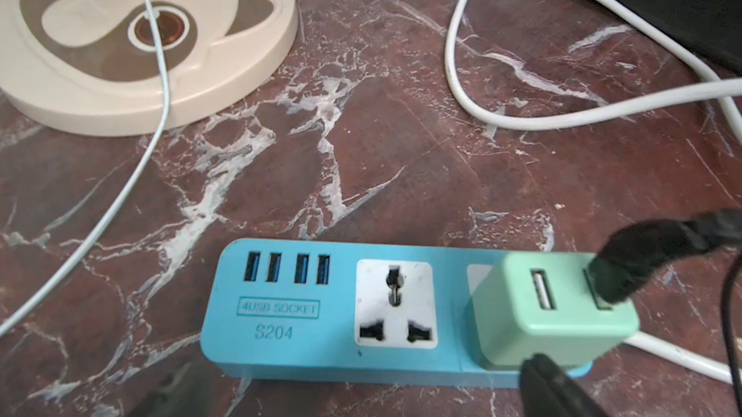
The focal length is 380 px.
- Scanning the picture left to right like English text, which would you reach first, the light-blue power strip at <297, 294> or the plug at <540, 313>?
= the light-blue power strip
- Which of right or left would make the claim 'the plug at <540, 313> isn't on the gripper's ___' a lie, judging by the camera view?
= right
